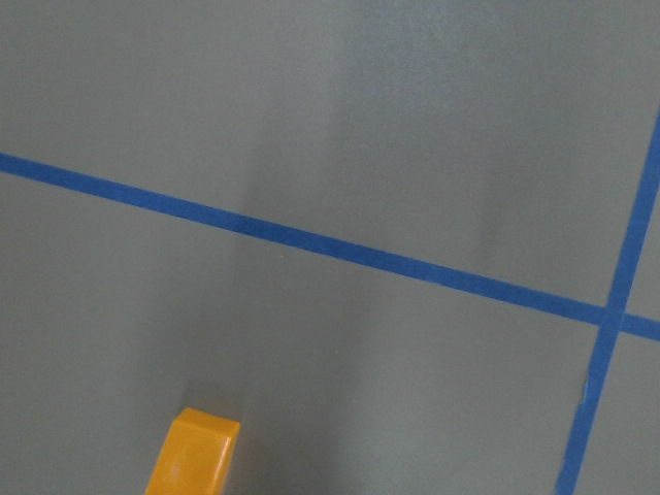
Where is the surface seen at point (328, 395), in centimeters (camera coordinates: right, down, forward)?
(-0.2, 8.0, 25.4)

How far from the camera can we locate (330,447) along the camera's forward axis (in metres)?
0.255

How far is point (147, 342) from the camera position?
0.259m

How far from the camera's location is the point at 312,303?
0.254 m

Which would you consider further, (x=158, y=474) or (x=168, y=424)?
(x=168, y=424)

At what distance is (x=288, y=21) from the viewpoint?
0.827ft

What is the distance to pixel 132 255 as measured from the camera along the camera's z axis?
25.8 cm

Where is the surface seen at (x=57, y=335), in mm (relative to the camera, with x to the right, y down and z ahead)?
(-150, 49, 261)

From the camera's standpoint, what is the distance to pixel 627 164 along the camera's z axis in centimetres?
24.4

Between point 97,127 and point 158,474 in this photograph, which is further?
point 97,127

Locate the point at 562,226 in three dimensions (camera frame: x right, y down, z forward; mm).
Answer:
(120, -10, 247)

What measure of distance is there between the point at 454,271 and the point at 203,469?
0.523ft

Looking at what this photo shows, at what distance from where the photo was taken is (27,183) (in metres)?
0.261

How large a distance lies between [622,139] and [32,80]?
12.41 inches

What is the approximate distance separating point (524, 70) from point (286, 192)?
139 millimetres

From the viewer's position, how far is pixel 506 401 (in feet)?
0.818

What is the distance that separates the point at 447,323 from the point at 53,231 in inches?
8.60

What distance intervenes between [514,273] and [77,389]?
0.796 ft

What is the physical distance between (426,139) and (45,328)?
9.05 inches

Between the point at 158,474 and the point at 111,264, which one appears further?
the point at 111,264

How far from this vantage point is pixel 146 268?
0.258 metres
